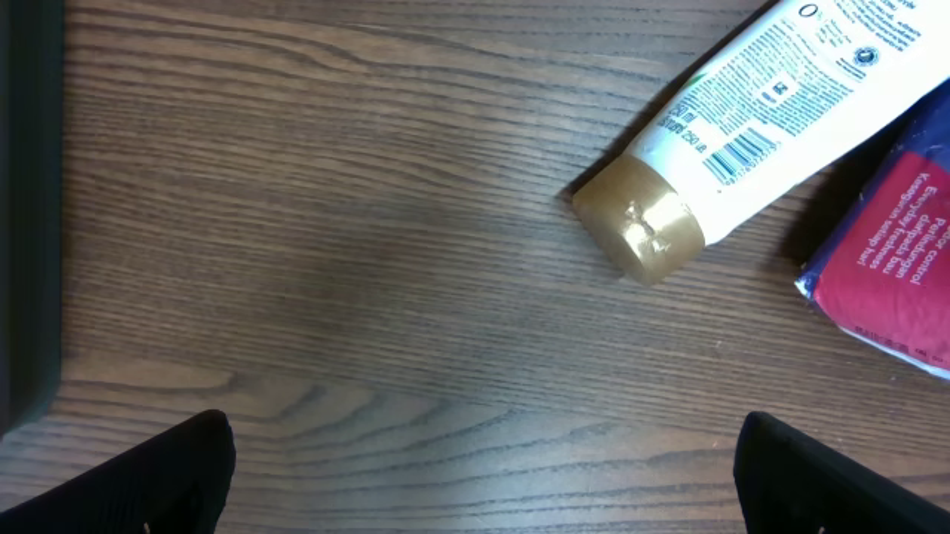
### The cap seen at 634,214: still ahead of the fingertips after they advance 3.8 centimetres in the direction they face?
Yes

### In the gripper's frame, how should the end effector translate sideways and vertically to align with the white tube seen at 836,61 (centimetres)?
Move 12.9 centimetres to the right and 6.4 centimetres up.

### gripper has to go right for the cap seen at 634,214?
Yes

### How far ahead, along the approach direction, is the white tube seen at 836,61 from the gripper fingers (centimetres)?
Something like 11.5 centimetres.

